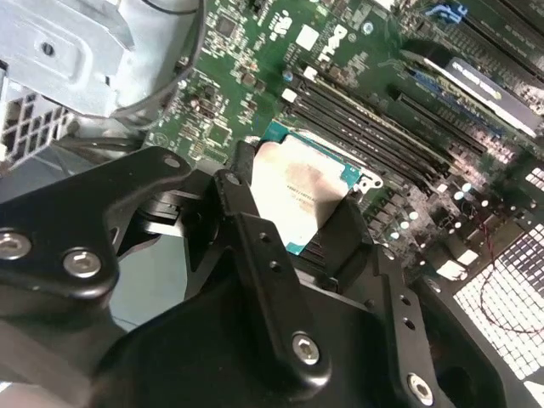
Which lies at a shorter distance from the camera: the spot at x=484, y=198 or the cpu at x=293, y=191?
the cpu at x=293, y=191
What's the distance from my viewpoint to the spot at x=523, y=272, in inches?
It's about 10.4 in away.
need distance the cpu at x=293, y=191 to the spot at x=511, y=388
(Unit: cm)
Approximately 9.3 cm.
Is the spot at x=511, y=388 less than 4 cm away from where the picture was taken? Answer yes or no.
No
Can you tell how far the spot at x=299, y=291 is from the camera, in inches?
Around 2.9 in.
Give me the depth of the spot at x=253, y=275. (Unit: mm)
That's 73 mm.
